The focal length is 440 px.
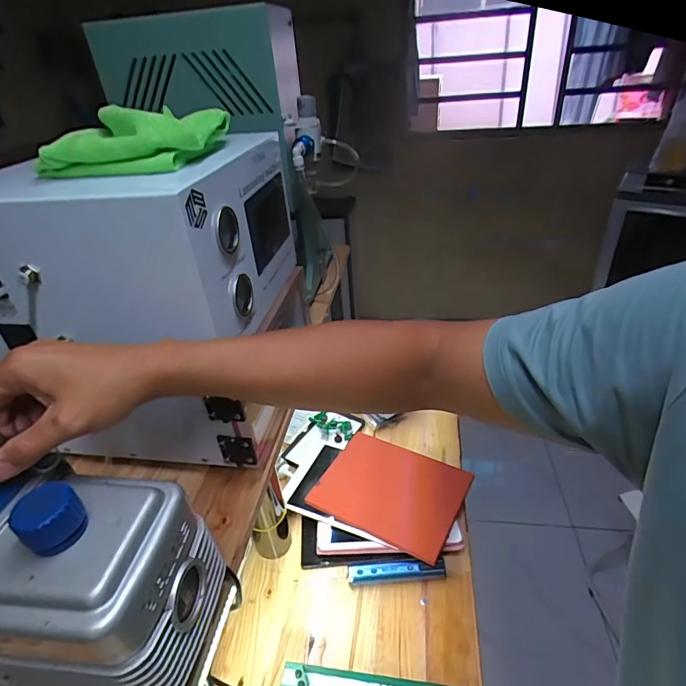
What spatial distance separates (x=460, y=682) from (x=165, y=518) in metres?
0.511

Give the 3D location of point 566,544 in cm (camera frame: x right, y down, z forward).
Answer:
(68.9, 62.0, 135.6)

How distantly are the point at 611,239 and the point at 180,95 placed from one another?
1385 millimetres

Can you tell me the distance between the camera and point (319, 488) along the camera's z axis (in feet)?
2.589

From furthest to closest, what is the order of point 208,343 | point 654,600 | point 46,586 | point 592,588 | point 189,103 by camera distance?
point 592,588 → point 189,103 → point 208,343 → point 46,586 → point 654,600

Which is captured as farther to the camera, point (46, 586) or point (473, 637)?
point (473, 637)

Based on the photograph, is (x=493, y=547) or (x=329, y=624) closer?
(x=329, y=624)

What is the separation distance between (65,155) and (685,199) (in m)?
1.460

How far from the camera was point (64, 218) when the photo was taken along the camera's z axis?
1.206ft

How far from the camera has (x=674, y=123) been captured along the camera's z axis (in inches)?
47.11

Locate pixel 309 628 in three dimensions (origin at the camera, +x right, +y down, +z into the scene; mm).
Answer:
(-49, 416, 642)

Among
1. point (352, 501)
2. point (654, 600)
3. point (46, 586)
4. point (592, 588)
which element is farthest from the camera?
point (592, 588)

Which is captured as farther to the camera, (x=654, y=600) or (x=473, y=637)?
(x=473, y=637)

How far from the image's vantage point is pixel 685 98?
1182mm

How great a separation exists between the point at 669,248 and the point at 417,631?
122.3 cm

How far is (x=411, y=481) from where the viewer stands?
30.75 inches

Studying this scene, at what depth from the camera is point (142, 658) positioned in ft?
0.904

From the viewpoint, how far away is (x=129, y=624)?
0.857ft

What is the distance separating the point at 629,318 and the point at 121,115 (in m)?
0.428

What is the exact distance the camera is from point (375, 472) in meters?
0.811

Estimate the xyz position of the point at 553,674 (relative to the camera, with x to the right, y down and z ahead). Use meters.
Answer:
(0.542, 0.850, 1.132)

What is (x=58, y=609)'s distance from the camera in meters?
0.253

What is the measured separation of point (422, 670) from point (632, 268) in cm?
120.4
